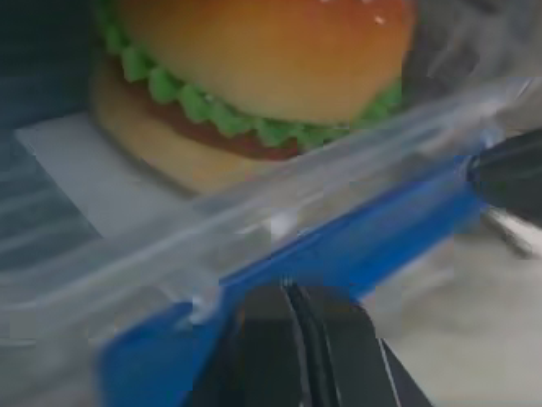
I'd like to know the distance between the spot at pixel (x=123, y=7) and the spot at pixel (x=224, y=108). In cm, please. About 4.7 cm.
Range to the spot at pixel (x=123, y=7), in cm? About 20.8 cm.
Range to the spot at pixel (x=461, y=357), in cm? About 23.7 cm.
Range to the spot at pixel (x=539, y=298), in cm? About 27.6 cm.
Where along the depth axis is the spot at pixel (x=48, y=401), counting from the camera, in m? About 0.133 m.
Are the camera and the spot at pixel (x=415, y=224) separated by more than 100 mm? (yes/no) Yes.
